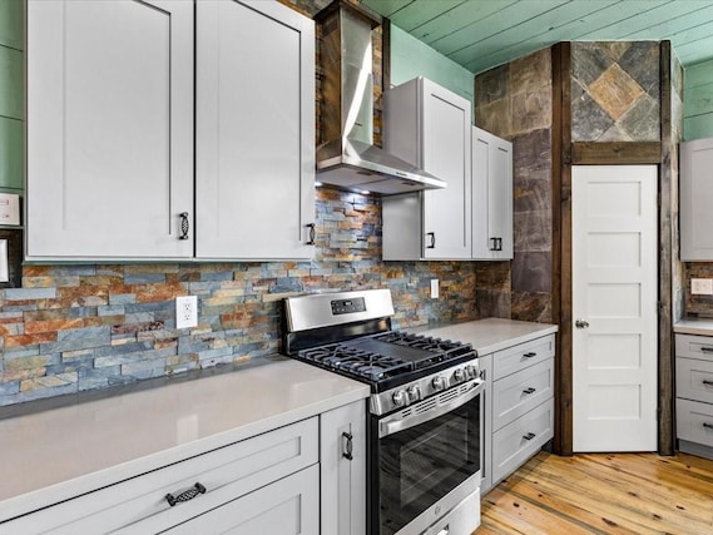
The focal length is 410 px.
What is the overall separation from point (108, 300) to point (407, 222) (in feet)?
5.23

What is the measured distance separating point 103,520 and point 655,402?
3397 mm

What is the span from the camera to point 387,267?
2.63 metres

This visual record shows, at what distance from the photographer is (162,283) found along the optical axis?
1.62 meters

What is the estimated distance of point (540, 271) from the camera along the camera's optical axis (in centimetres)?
308

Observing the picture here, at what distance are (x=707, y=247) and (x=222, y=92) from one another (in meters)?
3.46

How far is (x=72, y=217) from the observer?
1146 mm

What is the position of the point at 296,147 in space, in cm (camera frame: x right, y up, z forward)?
(-25, 50, 171)

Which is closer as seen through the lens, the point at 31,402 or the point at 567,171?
the point at 31,402

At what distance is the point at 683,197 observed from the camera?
3.19 m

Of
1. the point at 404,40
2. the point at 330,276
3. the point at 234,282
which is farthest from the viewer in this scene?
the point at 404,40

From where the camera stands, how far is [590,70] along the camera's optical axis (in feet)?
9.77

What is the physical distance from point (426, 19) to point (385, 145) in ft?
2.80

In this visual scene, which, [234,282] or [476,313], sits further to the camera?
[476,313]

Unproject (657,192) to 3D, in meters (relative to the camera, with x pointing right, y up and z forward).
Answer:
(2.07, 0.52, 2.94)

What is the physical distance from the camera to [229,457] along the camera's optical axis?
45.2 inches

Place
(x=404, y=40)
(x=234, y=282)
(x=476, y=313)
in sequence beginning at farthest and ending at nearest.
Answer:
(x=476, y=313), (x=404, y=40), (x=234, y=282)

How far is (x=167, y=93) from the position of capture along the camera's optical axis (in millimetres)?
1327

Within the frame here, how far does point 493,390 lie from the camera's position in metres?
2.33

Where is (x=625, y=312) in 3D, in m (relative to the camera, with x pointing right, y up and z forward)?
(1.88, -0.32, 2.97)

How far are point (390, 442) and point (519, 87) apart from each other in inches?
110

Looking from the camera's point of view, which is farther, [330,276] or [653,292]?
[653,292]

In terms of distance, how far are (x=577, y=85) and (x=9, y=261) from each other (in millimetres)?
3380
